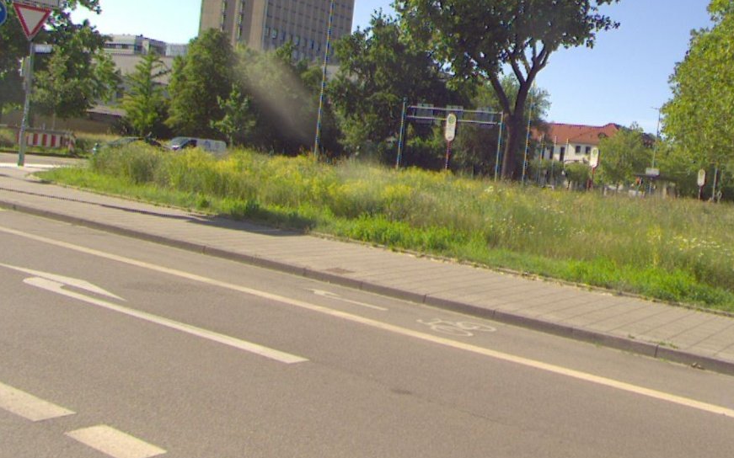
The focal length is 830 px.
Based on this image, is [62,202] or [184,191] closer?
[62,202]

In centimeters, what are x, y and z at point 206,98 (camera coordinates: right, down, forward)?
(-1389, -1110, 7509)

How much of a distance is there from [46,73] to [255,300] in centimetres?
5969

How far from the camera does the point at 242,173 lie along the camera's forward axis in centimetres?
2076

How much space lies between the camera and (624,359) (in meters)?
8.39

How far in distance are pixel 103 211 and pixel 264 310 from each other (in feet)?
27.9

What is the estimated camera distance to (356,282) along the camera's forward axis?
11.1 m

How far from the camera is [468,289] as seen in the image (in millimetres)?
11266

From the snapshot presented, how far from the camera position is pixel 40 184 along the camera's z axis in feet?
68.1

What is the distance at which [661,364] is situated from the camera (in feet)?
27.5

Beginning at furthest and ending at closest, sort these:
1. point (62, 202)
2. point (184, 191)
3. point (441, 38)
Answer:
point (441, 38)
point (184, 191)
point (62, 202)

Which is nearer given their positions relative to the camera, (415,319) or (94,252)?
(415,319)

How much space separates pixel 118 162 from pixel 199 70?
183ft

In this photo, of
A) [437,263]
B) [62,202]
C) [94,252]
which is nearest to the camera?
[94,252]

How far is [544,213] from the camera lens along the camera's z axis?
17973 mm

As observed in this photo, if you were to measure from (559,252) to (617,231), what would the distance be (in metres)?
3.49

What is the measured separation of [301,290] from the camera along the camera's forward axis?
34.8 feet

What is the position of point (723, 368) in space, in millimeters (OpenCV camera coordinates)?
(3669, 1385, 8266)

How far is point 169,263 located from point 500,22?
822 inches

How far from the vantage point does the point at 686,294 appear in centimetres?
1165

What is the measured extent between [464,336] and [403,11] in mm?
24142

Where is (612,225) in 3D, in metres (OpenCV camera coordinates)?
(5.39, -0.07, 17.79)

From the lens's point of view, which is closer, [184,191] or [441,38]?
[184,191]
